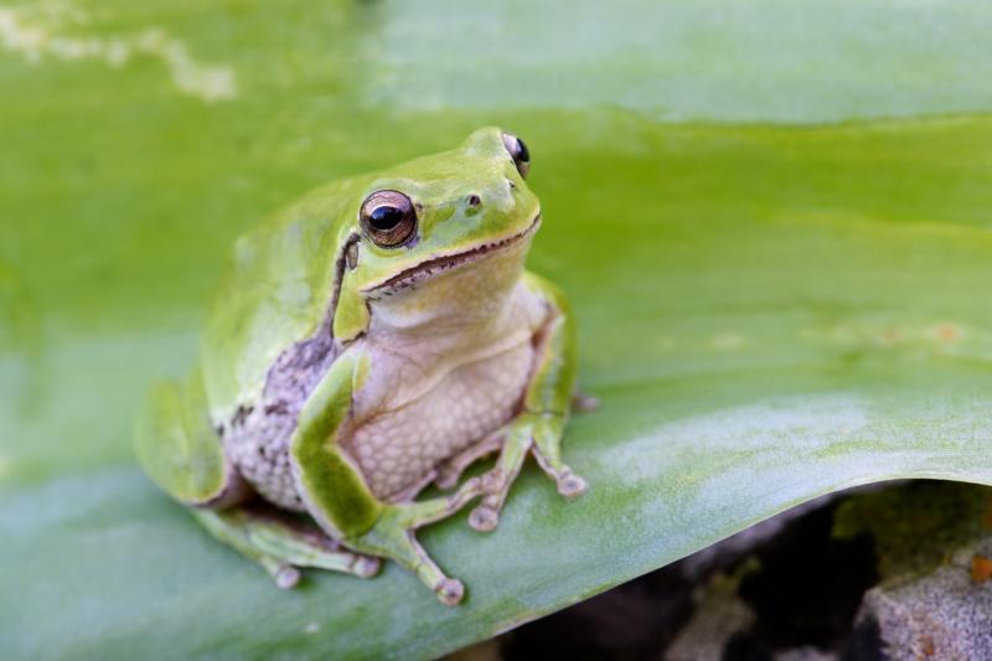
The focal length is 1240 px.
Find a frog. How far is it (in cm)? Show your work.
Location: (373, 368)
Endpoints: (221, 540), (530, 153)
Span in pixels = sqrt((530 - 221)^2 + (540 - 153)^2) = 495 px
True span ≈ 3.6 cm
Distance = focal length * true span / span in pixels = 1240 * 3.6 / 495 = 9.0 cm
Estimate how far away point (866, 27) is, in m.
0.091
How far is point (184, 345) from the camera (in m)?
0.111
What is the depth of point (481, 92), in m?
0.101
